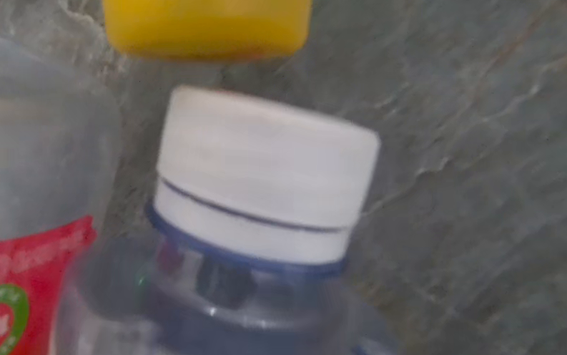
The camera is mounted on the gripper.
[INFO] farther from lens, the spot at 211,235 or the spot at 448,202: spot at 448,202
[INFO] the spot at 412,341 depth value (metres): 0.104
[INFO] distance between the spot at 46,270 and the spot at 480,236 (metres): 0.080
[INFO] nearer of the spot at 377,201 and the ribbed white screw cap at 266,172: ribbed white screw cap at 266,172
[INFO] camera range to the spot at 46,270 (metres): 0.073
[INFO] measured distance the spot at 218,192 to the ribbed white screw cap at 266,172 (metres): 0.007
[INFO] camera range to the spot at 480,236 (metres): 0.100
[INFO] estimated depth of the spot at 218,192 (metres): 0.064
